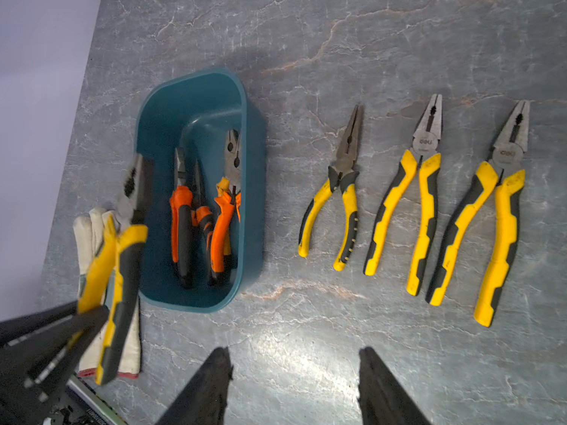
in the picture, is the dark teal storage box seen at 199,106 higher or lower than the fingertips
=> Higher
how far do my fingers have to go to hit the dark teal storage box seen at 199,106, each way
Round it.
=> Left by 12 cm, up by 6 cm and forward by 30 cm
